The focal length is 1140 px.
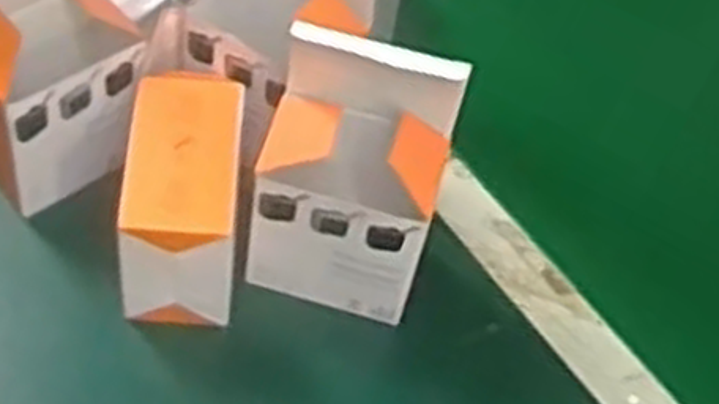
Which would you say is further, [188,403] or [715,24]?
[715,24]

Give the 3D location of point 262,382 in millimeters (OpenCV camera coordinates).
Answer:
(-56, 104, 661)

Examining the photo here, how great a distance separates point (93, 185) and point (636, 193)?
59.6 cm

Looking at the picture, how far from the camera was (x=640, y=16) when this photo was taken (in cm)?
109.0

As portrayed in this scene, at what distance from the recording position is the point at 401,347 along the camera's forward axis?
0.69 m

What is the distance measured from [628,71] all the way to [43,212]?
61.7cm

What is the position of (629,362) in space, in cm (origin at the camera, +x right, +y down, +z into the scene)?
(15.5, 9.3, 70.0)

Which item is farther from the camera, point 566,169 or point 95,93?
point 566,169

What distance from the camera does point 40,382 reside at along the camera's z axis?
636mm

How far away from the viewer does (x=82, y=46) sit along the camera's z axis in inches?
27.34

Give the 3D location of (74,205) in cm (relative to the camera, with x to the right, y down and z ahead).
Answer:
(-17.8, 0.2, 70.4)

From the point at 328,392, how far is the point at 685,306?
572mm

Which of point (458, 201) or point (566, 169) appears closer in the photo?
point (458, 201)

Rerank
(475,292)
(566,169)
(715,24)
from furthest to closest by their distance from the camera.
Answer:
(566,169), (715,24), (475,292)

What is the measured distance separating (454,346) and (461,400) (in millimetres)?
37

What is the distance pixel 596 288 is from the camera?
1.19 metres

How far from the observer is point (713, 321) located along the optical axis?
3.652ft

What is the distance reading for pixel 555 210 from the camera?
3.868 ft

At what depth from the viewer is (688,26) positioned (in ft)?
3.50

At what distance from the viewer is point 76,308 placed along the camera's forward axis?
66.8 cm

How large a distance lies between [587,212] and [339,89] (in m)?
0.59

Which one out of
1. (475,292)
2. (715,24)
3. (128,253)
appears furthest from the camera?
(715,24)
